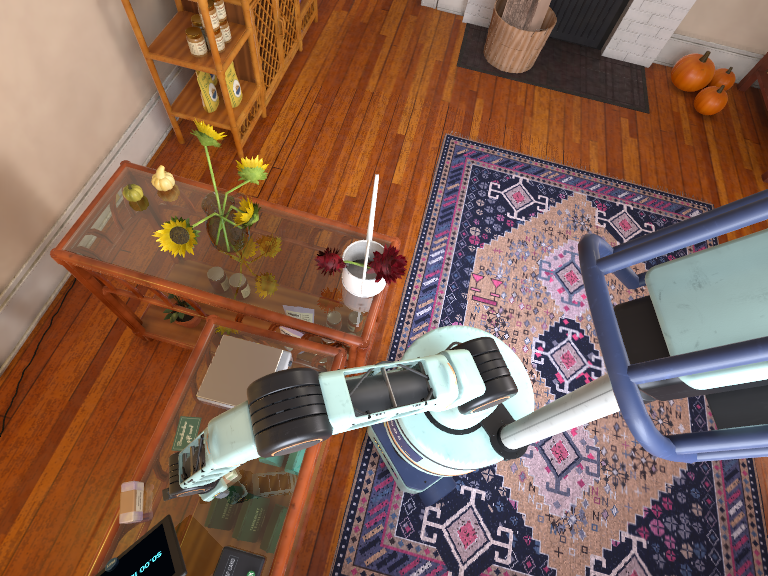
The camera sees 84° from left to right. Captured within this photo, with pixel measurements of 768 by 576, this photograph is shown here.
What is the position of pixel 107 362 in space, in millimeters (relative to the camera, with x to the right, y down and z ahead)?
(-1203, 324, 1862)

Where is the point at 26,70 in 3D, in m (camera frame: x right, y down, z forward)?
(-1.333, -0.811, 1.597)

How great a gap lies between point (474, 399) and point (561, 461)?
1.349m

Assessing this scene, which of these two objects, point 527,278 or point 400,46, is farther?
point 400,46

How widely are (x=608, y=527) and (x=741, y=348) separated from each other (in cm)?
185.9

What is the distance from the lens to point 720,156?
2945 mm

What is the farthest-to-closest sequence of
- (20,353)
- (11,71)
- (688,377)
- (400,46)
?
(400,46), (20,353), (11,71), (688,377)

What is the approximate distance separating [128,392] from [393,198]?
1.622 m

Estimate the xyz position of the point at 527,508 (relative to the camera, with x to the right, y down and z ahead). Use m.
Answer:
(0.591, 0.908, 1.763)

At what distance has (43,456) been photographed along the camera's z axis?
1670mm

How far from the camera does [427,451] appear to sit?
37.48 inches

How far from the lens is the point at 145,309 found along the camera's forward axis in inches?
78.47

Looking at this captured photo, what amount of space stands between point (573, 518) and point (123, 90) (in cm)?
284.2

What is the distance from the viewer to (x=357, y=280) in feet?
4.123

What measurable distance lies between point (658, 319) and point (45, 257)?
228.8 centimetres

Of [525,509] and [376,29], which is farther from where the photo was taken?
[376,29]

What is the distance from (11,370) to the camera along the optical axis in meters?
1.805

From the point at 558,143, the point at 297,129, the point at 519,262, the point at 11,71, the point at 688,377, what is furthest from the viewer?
the point at 558,143

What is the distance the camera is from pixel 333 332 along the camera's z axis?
4.189 ft

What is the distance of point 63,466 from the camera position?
5.449ft

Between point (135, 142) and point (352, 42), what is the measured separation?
5.587ft

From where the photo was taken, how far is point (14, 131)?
161.1 cm
